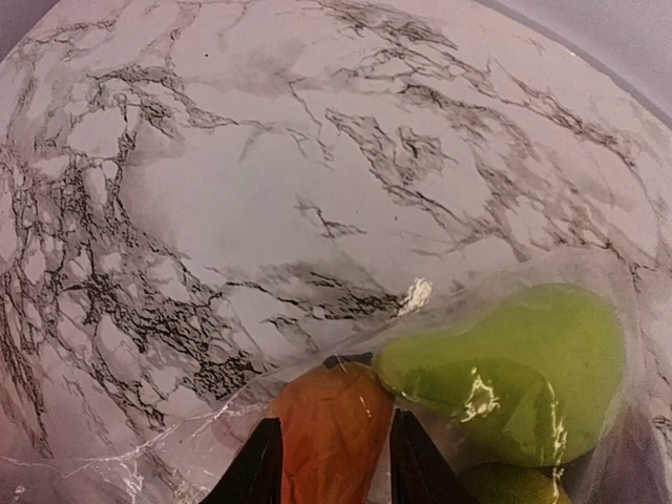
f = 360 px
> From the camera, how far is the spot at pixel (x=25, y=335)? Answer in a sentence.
The spot at pixel (x=25, y=335) sits about 16.8cm away.
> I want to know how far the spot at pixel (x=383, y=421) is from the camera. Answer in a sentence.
It's roughly 11.6cm from the lens.
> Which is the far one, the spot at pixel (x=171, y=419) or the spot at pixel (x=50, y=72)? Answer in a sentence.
The farther one is the spot at pixel (x=50, y=72).
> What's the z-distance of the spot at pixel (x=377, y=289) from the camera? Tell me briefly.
About 16.4cm from the camera.
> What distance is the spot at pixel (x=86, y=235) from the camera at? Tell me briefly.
18.2cm from the camera.
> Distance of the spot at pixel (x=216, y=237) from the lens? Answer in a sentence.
It's 17.6cm away.
